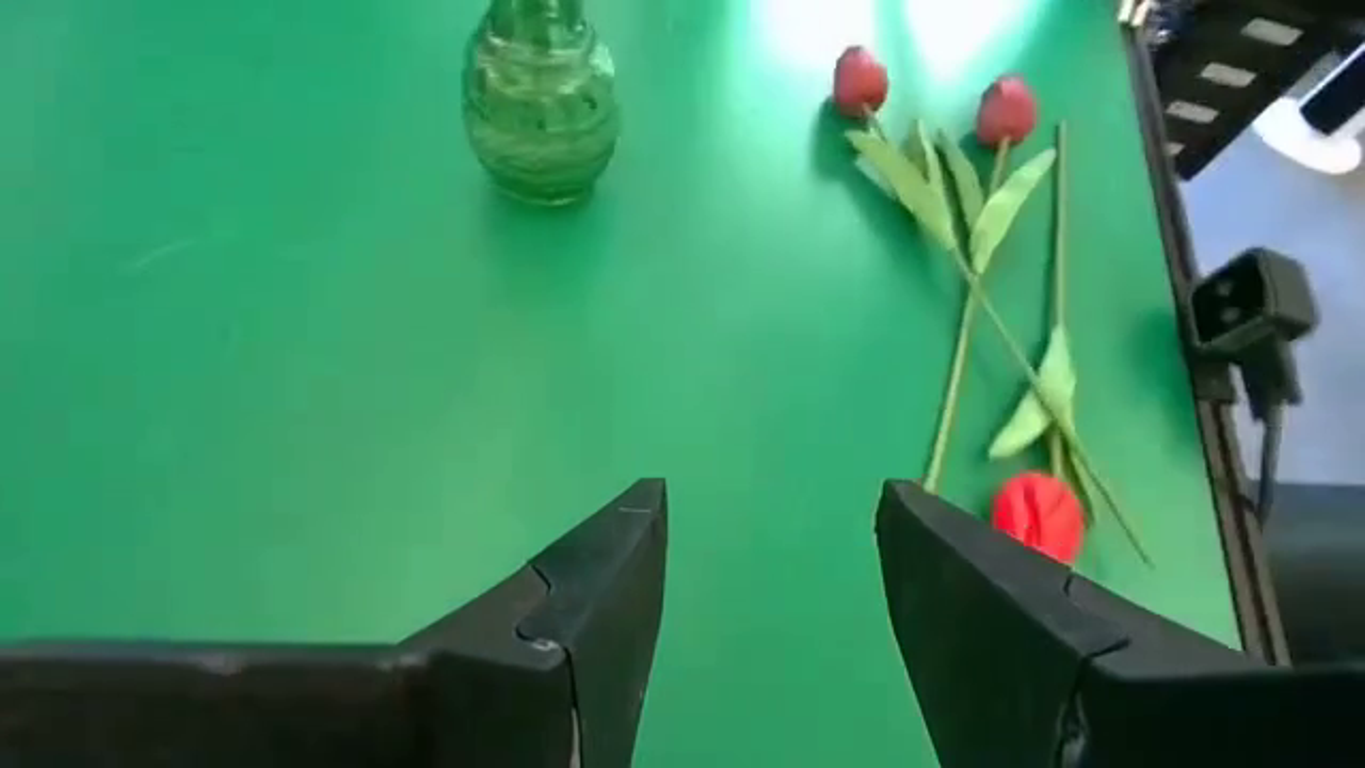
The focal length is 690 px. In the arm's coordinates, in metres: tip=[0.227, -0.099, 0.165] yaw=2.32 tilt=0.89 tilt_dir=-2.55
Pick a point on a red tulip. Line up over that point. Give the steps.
Red tulip: at (1035, 510)
Spot straight below the gripper: (626, 673)
Offset right in the picture ~ 0.169 m
Offset up in the picture ~ 0.066 m
Picture right, in the arm's axes = (cos(yaw), sin(yaw)) = (cos(2.32), sin(2.32)) = (-0.681, 0.732)
Picture up, in the arm's axes = (-sin(yaw), cos(yaw)) = (-0.732, -0.681)
Move = offset right * picture right + offset up * picture up = 0.169 * (-0.681, 0.732) + 0.066 * (-0.732, -0.681) = (-0.163, 0.079) m
Goal = tip + move = (0.227, -0.099) + (-0.163, 0.079) = (0.064, -0.020) m
Length of the move = sqrt((-0.163)**2 + 0.079**2) = 0.181 m
Lined up before moving (within 0.02 m)? 0.181 >= 0.02, so no
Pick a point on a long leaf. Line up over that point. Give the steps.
Long leaf: at (911, 190)
Spot straight below the gripper: (626, 673)
Offset right in the picture ~ 0.145 m
Offset up in the picture ~ 0.251 m
Picture right, in the arm's axes = (cos(yaw), sin(yaw)) = (cos(2.32), sin(2.32)) = (-0.681, 0.732)
Picture up, in the arm's axes = (-sin(yaw), cos(yaw)) = (-0.732, -0.681)
Move = offset right * picture right + offset up * picture up = 0.145 * (-0.681, 0.732) + 0.251 * (-0.732, -0.681) = (-0.282, -0.065) m
Goal = tip + move = (0.227, -0.099) + (-0.282, -0.065) = (-0.055, -0.164) m
Length of the move = sqrt((-0.282)**2 + (-0.065)**2) = 0.289 m
Lined up before moving (within 0.02 m)? 0.289 >= 0.02, so no
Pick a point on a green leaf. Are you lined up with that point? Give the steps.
Green leaf: at (1003, 205)
Spot straight below the gripper: (626, 673)
Offset right in the picture ~ 0.200 m
Offset up in the picture ~ 0.249 m
Picture right, in the arm's axes = (cos(yaw), sin(yaw)) = (cos(2.32), sin(2.32)) = (-0.681, 0.732)
Picture up, in the arm's axes = (-sin(yaw), cos(yaw)) = (-0.732, -0.681)
Move = offset right * picture right + offset up * picture up = 0.200 * (-0.681, 0.732) + 0.249 * (-0.732, -0.681) = (-0.318, -0.023) m
Goal = tip + move = (0.227, -0.099) + (-0.318, -0.023) = (-0.091, -0.122) m
Length of the move = sqrt((-0.318)**2 + (-0.023)**2) = 0.319 m
Lined up (within 0.02 m)? 0.319 >= 0.02, so no
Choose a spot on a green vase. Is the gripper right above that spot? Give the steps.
Green vase: at (542, 118)
Spot straight below the gripper: (626, 673)
Offset right in the picture ~ -0.055 m
Offset up in the picture ~ 0.219 m
Picture right, in the arm's axes = (cos(yaw), sin(yaw)) = (cos(2.32), sin(2.32)) = (-0.681, 0.732)
Picture up, in the arm's axes = (-sin(yaw), cos(yaw)) = (-0.732, -0.681)
Move = offset right * picture right + offset up * picture up = -0.055 * (-0.681, 0.732) + 0.219 * (-0.732, -0.681) = (-0.123, -0.189) m
Goal = tip + move = (0.227, -0.099) + (-0.123, -0.189) = (0.104, -0.288) m
Length of the move = sqrt((-0.123)**2 + (-0.189)**2) = 0.225 m
Lined up (within 0.02 m)? 0.225 >= 0.02, so no
